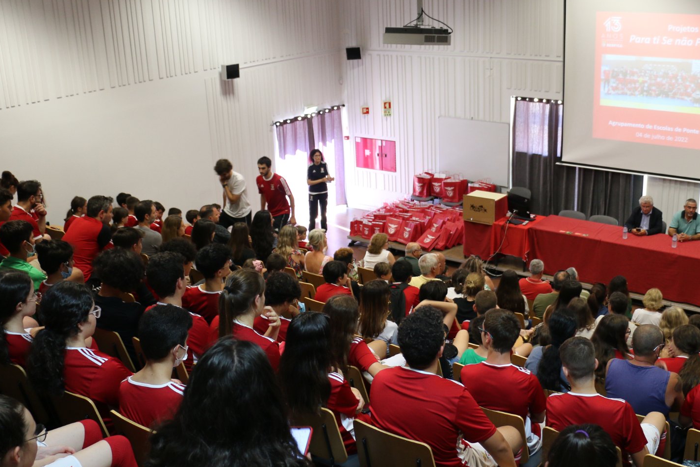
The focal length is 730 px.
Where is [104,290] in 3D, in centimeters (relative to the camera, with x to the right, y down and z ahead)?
(-156, 37, 474)

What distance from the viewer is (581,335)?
5412mm

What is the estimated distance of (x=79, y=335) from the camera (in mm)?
3611

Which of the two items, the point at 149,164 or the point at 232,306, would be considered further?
the point at 149,164

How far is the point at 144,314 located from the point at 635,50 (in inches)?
371

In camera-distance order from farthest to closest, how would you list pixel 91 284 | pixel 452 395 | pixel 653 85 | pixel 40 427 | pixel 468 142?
pixel 468 142, pixel 653 85, pixel 91 284, pixel 452 395, pixel 40 427

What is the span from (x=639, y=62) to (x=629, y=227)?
8.18 feet

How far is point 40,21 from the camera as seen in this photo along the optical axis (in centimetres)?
934

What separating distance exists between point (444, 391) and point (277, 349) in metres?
1.19

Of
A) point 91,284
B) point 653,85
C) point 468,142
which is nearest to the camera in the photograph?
point 91,284

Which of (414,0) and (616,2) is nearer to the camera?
(616,2)

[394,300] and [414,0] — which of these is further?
[414,0]

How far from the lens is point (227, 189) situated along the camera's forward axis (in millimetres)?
9924

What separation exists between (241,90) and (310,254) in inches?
213

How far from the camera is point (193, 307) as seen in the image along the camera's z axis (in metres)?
5.25

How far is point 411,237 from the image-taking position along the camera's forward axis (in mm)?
11851

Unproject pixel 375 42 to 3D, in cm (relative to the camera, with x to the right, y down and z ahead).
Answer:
(48, -350, 1361)

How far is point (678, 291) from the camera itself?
29.9 ft

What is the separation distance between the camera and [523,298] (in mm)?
6635

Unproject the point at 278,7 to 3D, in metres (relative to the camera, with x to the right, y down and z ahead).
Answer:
(-1.19, -3.79, 12.52)

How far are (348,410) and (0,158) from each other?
6972mm

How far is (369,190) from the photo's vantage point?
1450 cm

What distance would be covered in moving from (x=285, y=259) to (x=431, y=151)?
738cm
